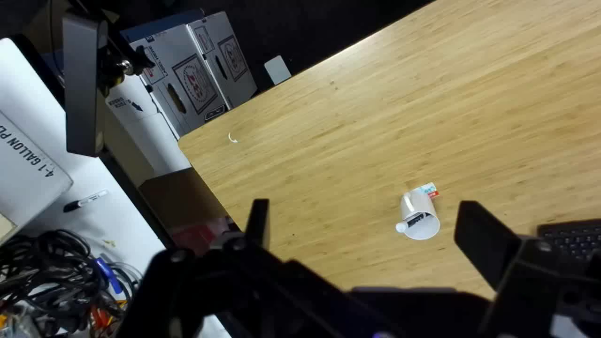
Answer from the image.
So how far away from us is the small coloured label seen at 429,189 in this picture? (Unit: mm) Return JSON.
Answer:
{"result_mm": 750}
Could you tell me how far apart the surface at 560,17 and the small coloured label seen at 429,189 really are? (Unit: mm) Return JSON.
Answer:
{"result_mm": 374}
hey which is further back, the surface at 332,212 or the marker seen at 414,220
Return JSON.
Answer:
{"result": "surface at 332,212"}
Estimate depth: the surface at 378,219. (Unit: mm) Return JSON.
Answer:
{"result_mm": 814}
